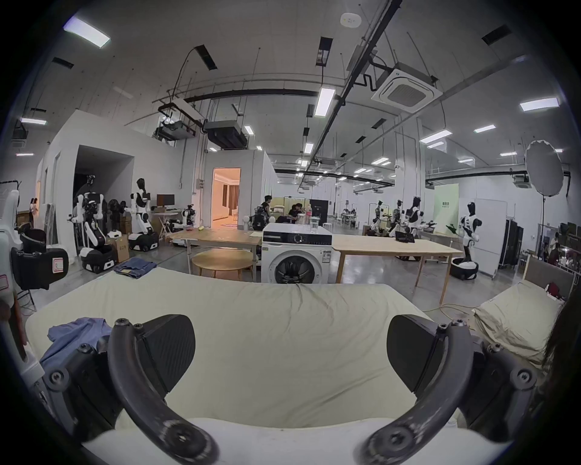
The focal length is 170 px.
From the look of it, the surface at (x=402, y=155) is 5.27 m from the camera.
Along the camera's viewing axis, the surface at (x=211, y=361) is 0.40 m out.
The range from the camera to the surface at (x=181, y=123) is 3.88 m.
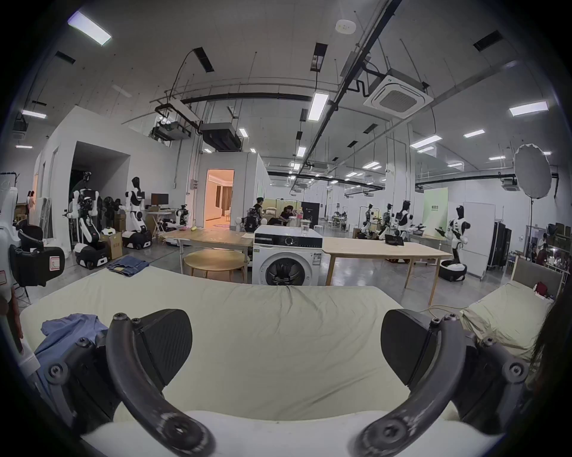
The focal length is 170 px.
From the look of it, the surface at (x=227, y=181) is 6.65 m from the camera.
Along the camera's viewing axis, the surface at (x=240, y=160) is 6.00 m out.
The range from the camera to the surface at (x=272, y=234) is 1.38 m.
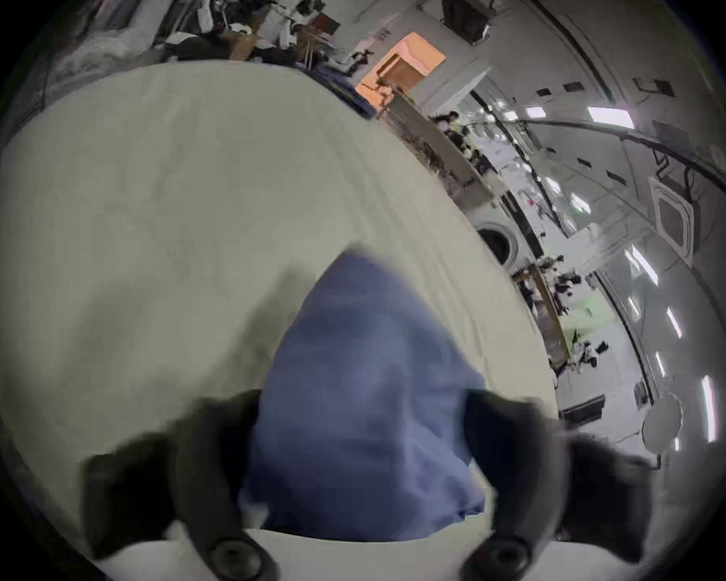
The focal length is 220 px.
From the look of it, the surface at (x=425, y=215) is 0.43 m from the camera.
Along the camera's viewing axis, the surface at (x=316, y=254) is 0.19 m out.
The range from the camera to the surface at (x=390, y=217) is 0.31 m.
